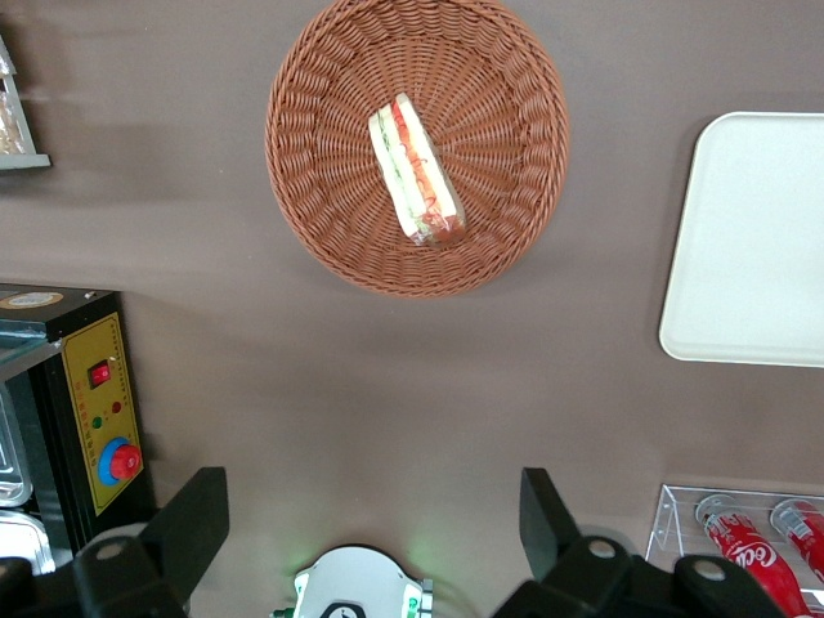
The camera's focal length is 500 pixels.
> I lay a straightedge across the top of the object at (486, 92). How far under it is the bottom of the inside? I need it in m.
0.043 metres.
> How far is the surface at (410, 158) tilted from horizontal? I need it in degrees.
38 degrees.
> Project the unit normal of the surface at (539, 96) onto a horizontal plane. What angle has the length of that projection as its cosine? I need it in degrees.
27 degrees.
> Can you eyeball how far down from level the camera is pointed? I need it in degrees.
70 degrees.
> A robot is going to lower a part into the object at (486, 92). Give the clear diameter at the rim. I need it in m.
0.277 metres.
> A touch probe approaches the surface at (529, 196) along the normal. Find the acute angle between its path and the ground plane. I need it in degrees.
35 degrees.
